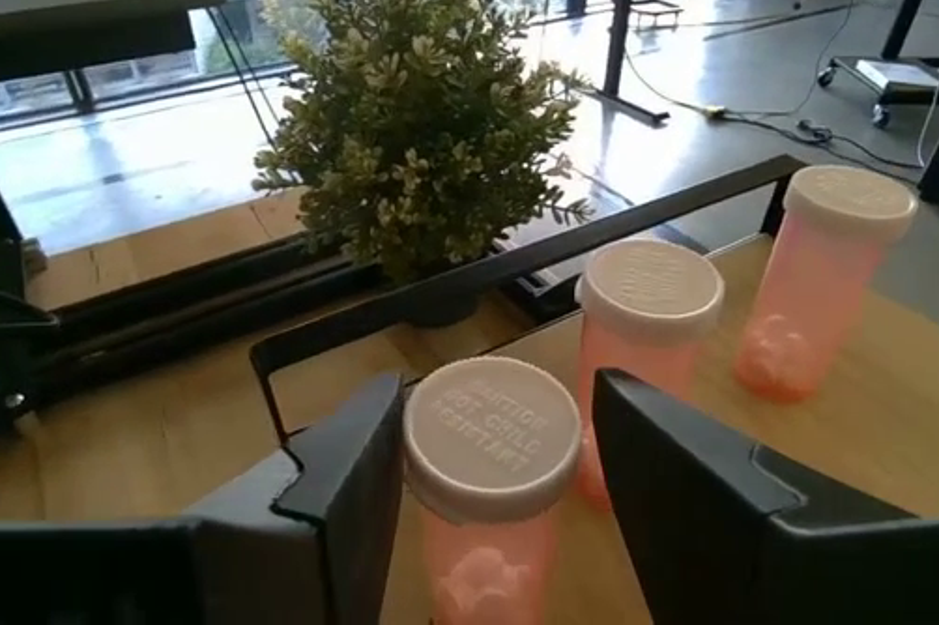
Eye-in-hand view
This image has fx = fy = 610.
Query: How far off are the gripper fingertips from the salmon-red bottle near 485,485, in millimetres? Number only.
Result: 26
